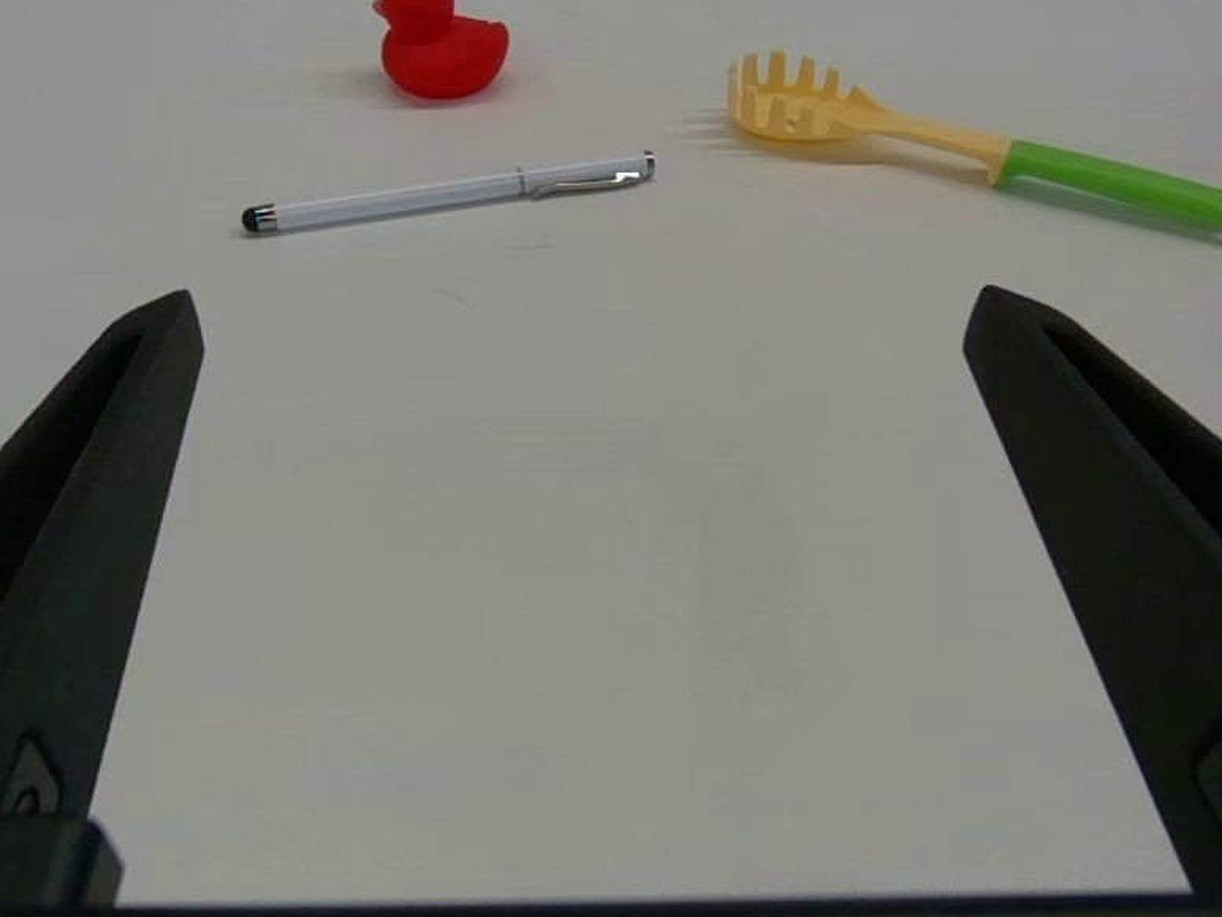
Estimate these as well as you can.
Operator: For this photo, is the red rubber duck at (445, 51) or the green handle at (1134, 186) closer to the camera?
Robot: The green handle.
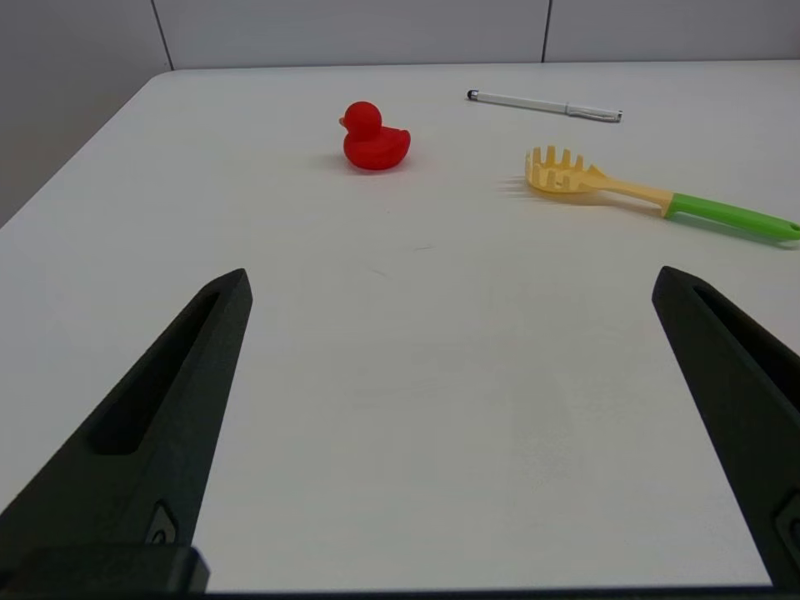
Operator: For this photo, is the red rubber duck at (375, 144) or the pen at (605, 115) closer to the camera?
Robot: The red rubber duck.
